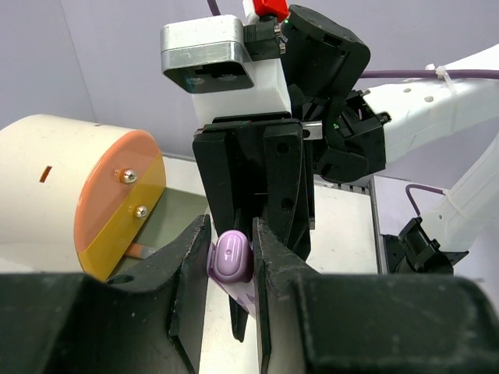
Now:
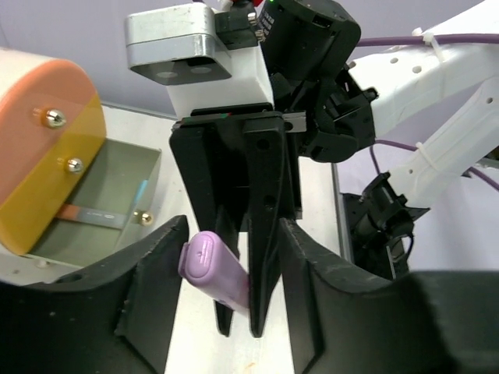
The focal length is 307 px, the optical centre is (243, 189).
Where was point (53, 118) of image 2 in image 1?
[128, 176]
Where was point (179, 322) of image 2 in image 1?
[224, 354]
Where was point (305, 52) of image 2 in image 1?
moved
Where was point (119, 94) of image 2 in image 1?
[176, 146]
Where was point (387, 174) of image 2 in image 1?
[419, 218]
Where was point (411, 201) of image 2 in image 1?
[443, 246]
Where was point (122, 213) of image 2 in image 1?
hidden
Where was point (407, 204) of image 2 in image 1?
[440, 249]
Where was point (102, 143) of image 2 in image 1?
[162, 192]
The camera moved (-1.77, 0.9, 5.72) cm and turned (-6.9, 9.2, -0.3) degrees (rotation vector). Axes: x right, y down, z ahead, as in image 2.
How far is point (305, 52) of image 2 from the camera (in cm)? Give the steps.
Same point in image 1: it moved, so can't triangulate
Depth ≈ 20.9 cm
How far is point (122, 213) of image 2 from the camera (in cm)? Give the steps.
Same point in image 1: hidden, so can't triangulate
Depth ≈ 46.9 cm
